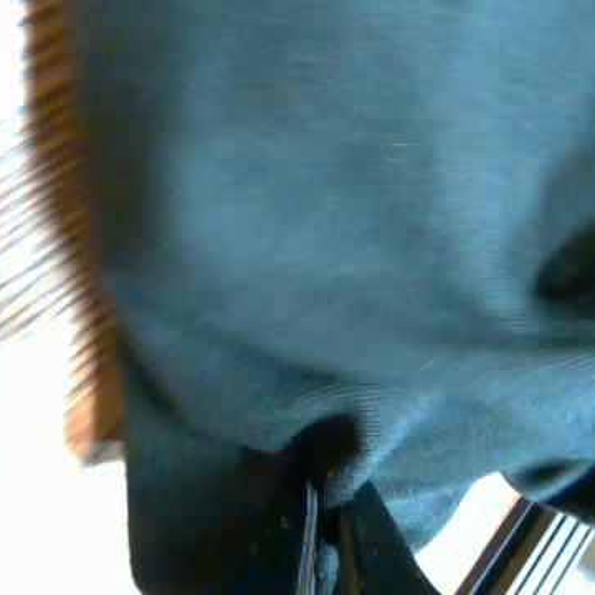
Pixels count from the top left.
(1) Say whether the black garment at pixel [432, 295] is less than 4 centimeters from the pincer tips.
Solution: No
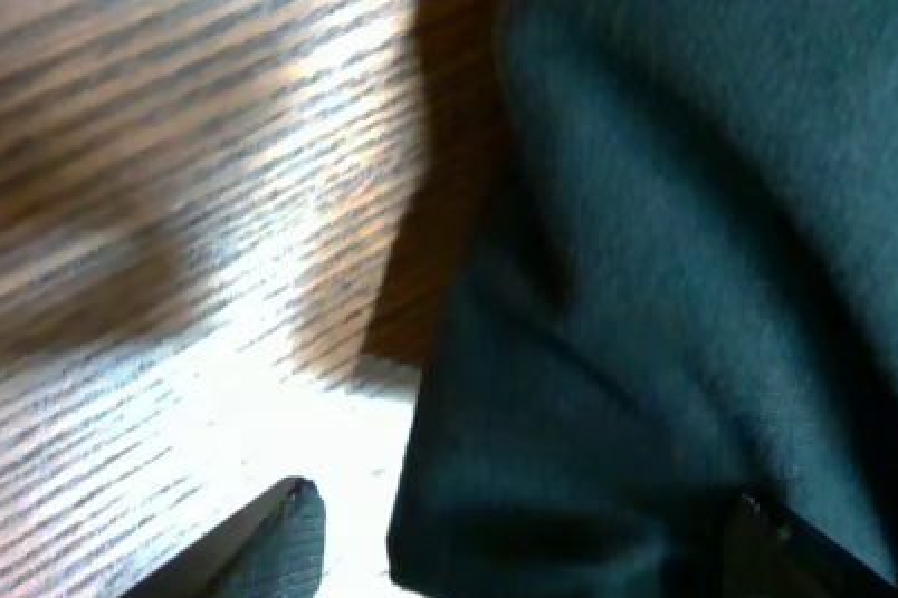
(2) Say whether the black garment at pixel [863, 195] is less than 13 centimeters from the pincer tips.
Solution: Yes
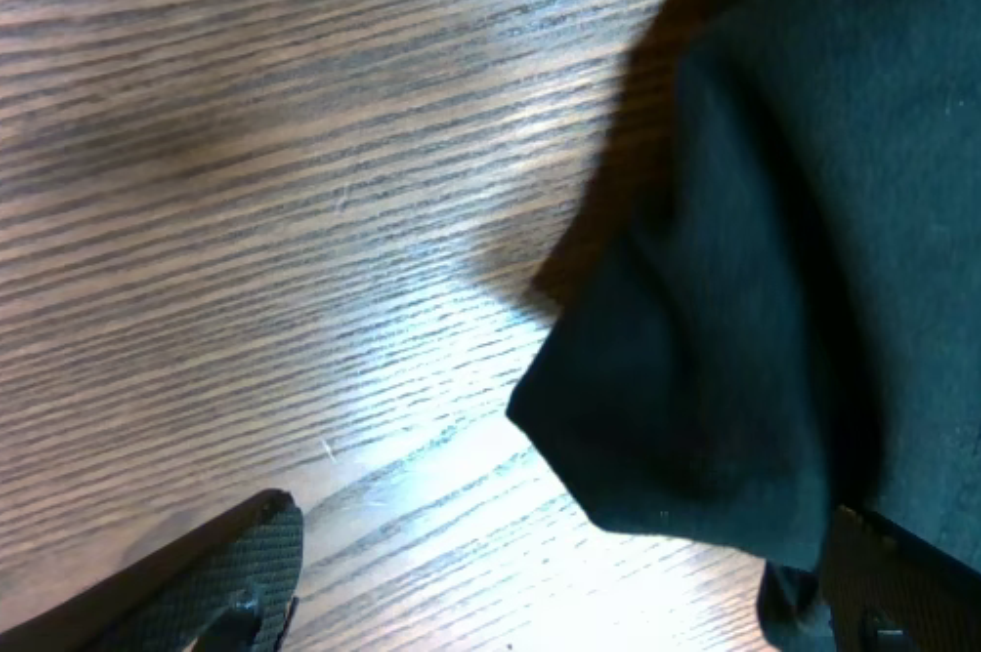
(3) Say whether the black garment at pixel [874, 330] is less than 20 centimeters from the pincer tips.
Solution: Yes
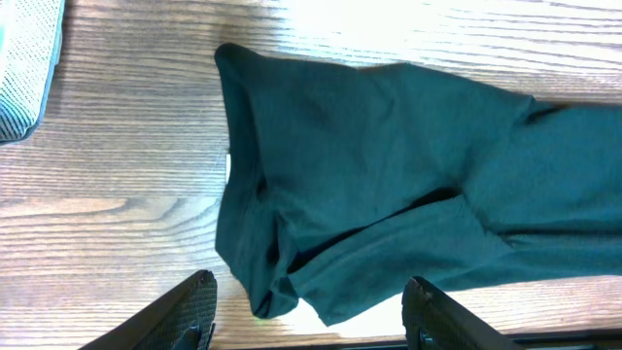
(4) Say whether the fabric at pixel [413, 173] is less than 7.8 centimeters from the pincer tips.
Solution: No
